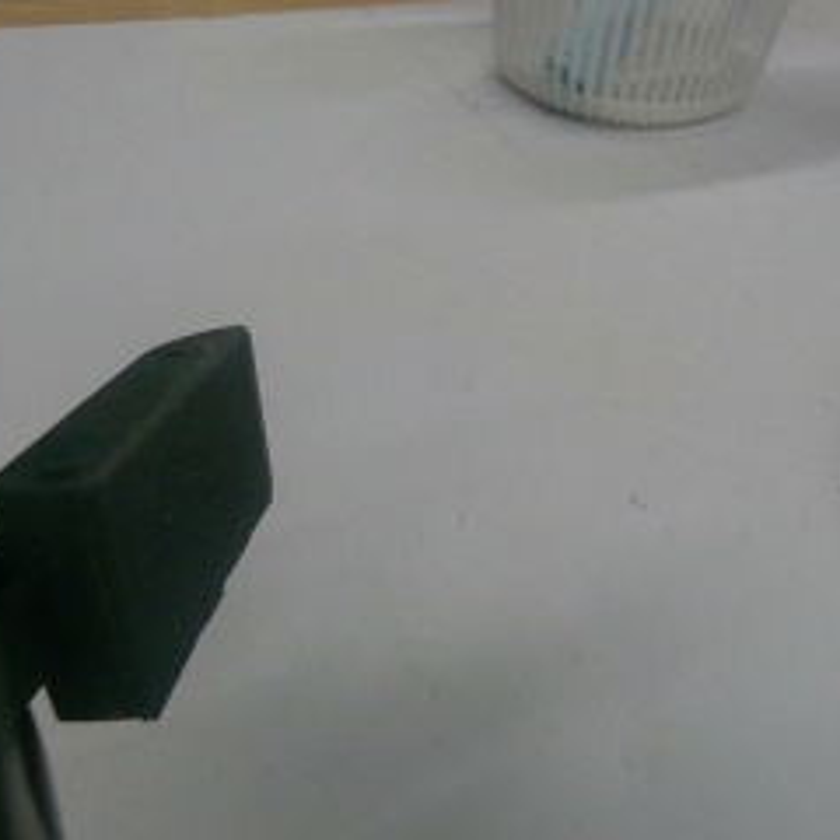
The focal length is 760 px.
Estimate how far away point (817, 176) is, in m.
0.32
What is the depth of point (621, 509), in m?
0.18
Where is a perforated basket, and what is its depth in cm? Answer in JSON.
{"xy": [649, 61], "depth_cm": 30.0}
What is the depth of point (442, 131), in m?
0.31
